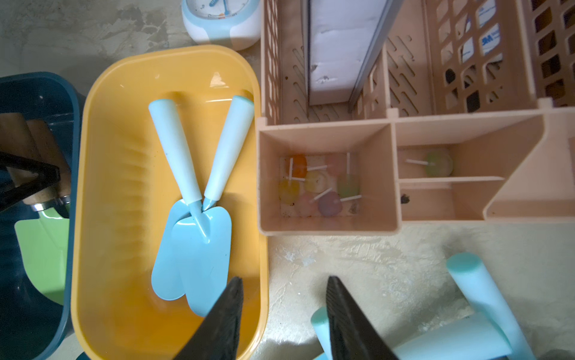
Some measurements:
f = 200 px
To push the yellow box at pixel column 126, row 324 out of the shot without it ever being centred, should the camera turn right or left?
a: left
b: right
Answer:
b: right
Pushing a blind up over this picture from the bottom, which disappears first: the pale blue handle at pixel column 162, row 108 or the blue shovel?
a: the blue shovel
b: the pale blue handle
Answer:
a: the blue shovel
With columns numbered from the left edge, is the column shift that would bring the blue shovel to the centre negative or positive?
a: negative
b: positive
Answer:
b: positive
